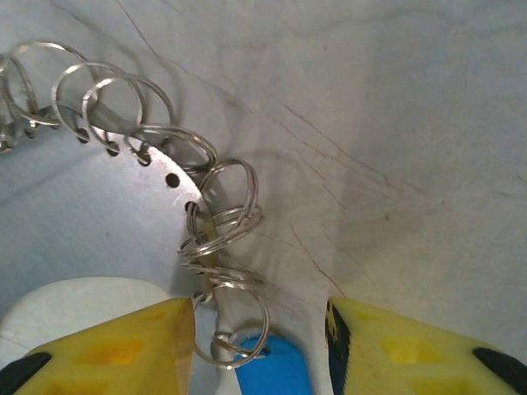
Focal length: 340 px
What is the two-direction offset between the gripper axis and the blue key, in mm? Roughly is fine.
right by 7 / down by 24
